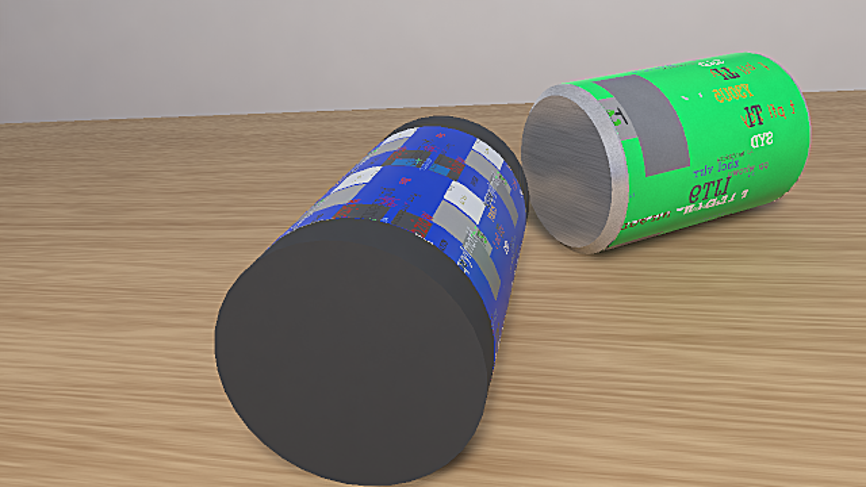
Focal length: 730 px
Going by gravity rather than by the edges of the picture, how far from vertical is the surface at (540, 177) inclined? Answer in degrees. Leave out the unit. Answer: 0
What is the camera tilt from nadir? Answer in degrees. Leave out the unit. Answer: 69
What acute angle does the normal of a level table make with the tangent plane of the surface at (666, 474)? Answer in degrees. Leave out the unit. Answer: 90
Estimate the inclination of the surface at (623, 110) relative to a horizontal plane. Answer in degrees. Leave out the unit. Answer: 40
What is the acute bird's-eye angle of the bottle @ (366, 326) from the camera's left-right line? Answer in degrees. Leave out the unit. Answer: 79
